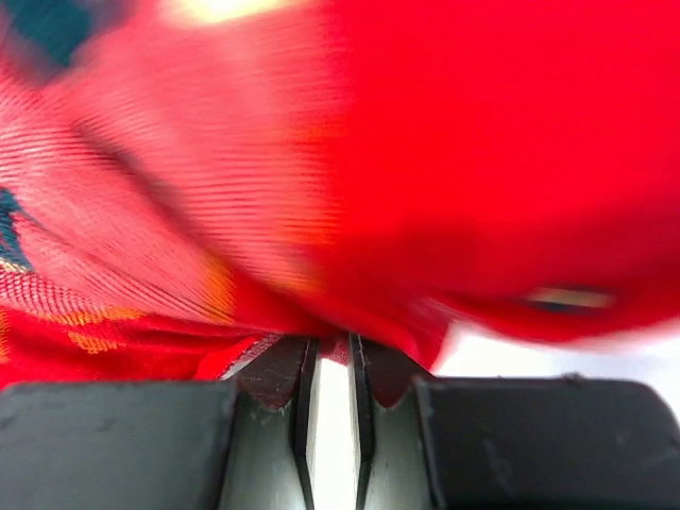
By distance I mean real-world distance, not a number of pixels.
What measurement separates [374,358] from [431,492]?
0.059 meters

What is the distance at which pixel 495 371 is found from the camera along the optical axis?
0.716ft

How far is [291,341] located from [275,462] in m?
0.047

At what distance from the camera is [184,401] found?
3.4cm

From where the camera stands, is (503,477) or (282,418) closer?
(503,477)

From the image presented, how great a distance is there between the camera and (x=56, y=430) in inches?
1.22

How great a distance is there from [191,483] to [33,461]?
0.011m

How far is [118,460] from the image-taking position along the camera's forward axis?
3.0cm

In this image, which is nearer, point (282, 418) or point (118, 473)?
point (118, 473)

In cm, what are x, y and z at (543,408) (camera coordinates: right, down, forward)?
(1.6, 1.2, 3.2)

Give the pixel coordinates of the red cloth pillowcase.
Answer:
[446,138]

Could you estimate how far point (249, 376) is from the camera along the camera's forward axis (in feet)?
0.268

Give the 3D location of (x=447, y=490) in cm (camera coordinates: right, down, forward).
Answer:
(0.8, 1.7, 2.9)

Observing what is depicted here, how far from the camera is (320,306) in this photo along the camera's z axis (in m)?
0.122

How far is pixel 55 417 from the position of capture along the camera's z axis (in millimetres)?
32

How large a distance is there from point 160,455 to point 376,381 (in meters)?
0.051

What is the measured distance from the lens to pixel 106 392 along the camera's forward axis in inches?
1.31
